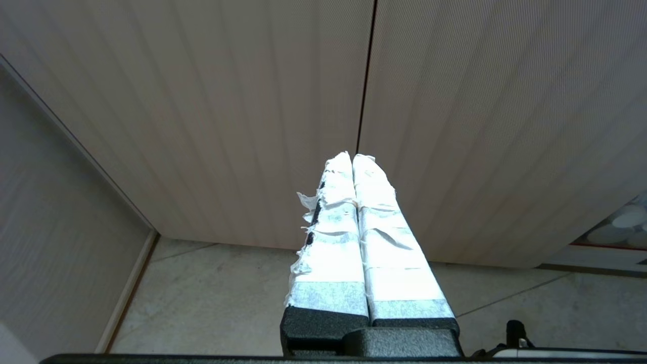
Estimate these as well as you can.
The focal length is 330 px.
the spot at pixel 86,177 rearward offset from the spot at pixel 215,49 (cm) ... 24.2
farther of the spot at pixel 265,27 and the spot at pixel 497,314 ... spot at pixel 497,314
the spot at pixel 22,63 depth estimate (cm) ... 39.5
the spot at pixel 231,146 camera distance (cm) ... 47.6
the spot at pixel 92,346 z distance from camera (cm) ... 63.8
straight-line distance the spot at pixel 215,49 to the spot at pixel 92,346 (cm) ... 63.3
